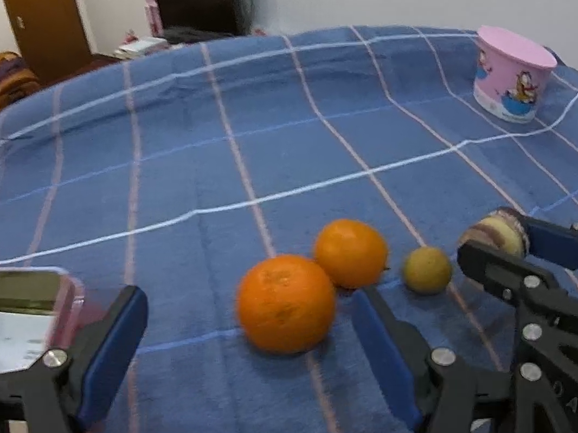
Range to the pink cup (cm)?
It's roughly 23.0 cm from the lens.
Please check if the small fruit near 286,297's width goes beyond 2 cm. True or false?
True
What's the spatial distance between the small fruit near 286,297 and the pink cup near 515,67 (cm)?
About 32.3 cm, straight-line.
